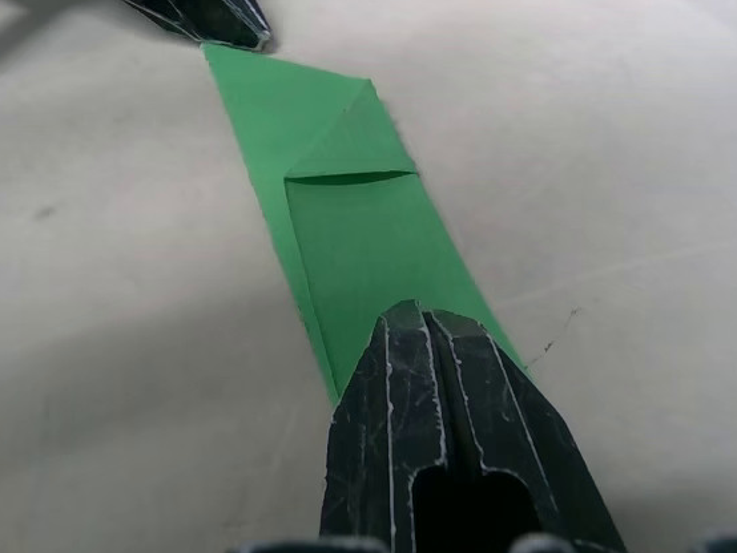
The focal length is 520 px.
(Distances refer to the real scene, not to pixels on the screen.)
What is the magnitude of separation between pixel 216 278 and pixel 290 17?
9.2cm

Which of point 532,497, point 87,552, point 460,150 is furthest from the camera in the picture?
point 460,150

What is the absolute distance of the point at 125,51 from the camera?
146 mm

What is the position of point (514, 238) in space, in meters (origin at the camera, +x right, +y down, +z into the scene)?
(0.032, -0.008, 0.114)

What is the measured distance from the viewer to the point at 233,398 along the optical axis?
93mm

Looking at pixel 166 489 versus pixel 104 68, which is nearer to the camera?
pixel 166 489

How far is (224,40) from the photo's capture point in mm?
152

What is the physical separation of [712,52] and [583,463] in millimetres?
153

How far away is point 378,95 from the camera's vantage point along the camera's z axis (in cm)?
13.9

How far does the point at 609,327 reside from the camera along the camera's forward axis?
0.101 meters

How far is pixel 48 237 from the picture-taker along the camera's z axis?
113 millimetres

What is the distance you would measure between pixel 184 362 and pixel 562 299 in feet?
0.245

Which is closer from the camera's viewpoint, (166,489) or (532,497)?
(532,497)

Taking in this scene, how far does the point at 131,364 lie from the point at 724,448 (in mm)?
105

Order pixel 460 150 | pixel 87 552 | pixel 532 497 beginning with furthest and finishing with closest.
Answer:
pixel 460 150, pixel 87 552, pixel 532 497

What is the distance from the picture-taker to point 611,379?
3.72 inches

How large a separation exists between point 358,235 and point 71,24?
11.3 cm

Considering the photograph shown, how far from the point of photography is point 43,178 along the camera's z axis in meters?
0.121

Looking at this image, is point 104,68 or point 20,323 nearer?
point 20,323

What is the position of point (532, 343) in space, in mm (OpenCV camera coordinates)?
(32, 13, 99)

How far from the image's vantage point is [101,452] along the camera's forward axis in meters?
0.086

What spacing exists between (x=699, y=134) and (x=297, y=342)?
0.116 m

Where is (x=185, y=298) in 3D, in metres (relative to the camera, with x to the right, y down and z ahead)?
(-0.036, 0.004, 0.105)
